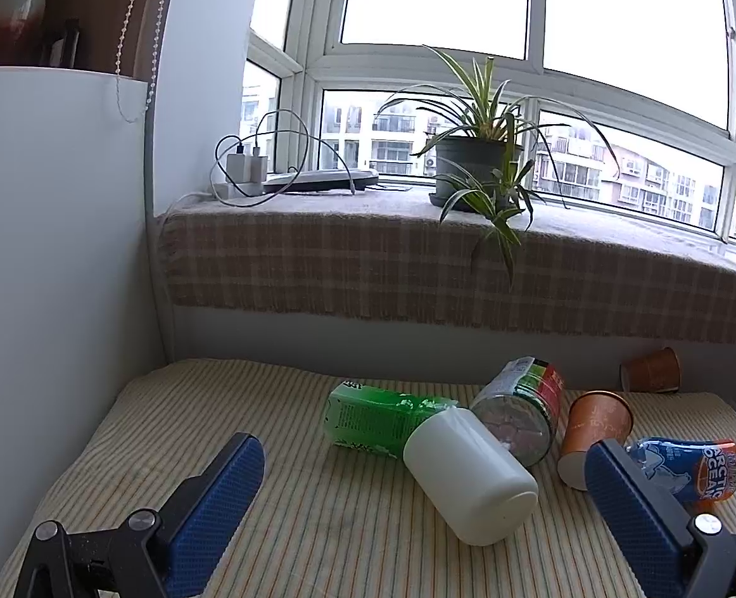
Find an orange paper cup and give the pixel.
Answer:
(594, 436)

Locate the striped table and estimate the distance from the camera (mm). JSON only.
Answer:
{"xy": [325, 594], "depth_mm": 207}

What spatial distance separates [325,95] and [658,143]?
1161 millimetres

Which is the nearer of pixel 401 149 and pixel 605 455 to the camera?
pixel 605 455

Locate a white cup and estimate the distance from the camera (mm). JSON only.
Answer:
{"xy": [470, 478], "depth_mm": 240}

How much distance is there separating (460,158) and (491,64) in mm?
159

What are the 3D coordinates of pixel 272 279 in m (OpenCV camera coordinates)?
(-0.125, -0.027, 0.500)

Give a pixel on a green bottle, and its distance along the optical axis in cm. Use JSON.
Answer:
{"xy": [382, 420], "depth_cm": 32.5}

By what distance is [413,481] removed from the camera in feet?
1.033

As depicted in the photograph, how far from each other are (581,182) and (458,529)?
4.066 ft

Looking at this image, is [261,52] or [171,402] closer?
[171,402]

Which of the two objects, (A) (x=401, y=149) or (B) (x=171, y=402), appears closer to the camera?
(B) (x=171, y=402)

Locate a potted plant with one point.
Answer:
(474, 163)

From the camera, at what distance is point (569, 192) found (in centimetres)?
114.8

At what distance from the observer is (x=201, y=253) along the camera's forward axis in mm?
499

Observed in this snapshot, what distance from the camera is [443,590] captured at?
0.209m

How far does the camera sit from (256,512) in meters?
0.270

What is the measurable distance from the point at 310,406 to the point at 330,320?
0.131m

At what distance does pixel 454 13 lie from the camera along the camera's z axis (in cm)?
98.0

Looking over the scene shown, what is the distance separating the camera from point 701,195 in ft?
3.438

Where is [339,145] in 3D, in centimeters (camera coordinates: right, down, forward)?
(-10.3, -49.6, 119.7)

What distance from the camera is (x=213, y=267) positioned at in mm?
504
